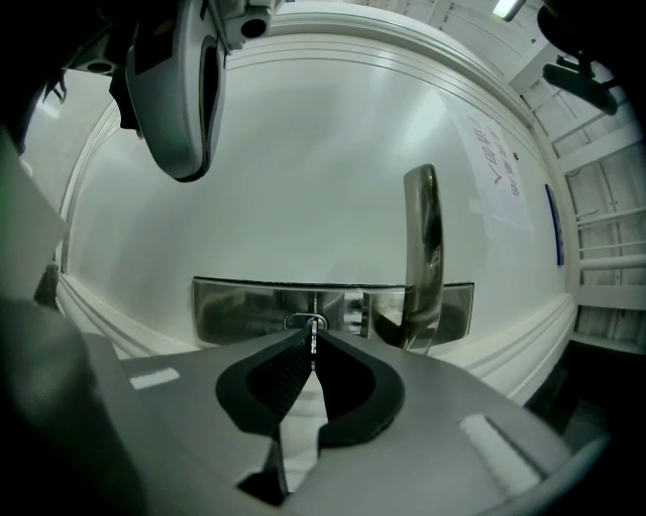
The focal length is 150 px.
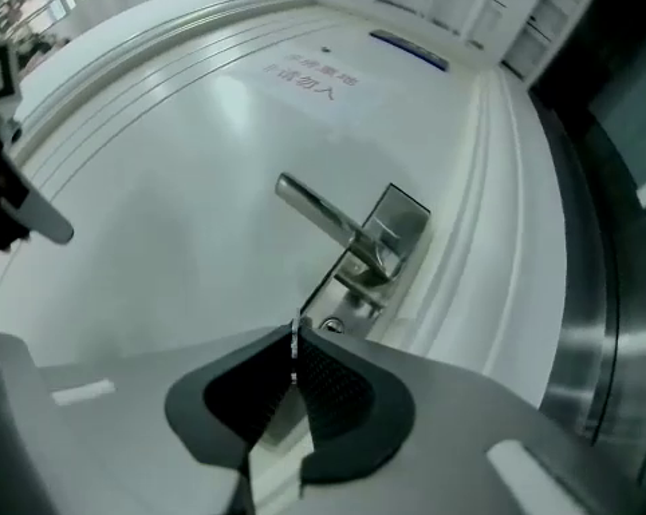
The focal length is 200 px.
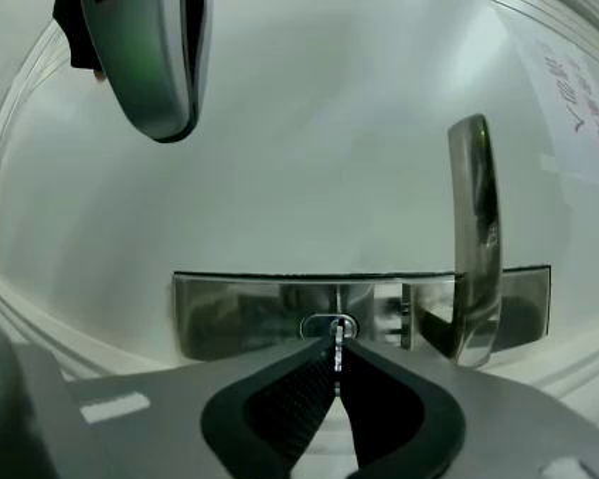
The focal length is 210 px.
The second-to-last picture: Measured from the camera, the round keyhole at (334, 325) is 202 millimeters away.
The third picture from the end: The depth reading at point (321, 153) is 158 millimeters.
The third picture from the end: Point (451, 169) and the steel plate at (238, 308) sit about 323 millimeters from each other.
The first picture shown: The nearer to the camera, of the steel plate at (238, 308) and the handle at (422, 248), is the handle.
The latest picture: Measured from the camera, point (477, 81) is 139 millimeters away.
